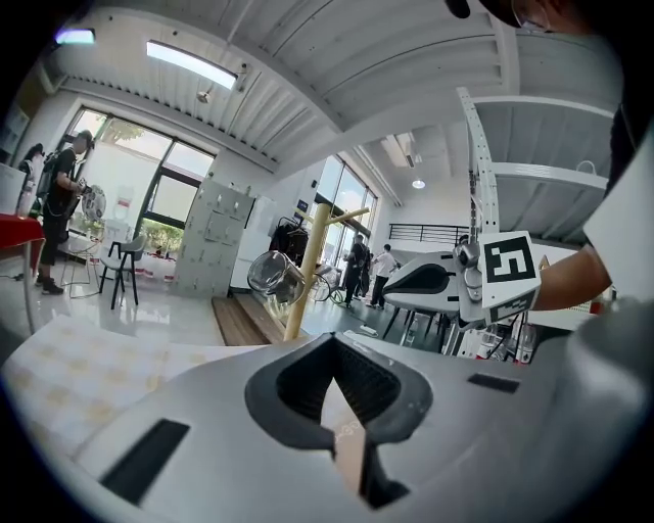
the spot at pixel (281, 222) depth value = 3.3 m
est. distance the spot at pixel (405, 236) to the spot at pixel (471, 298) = 7.2 m
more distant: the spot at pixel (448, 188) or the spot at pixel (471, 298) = the spot at pixel (448, 188)
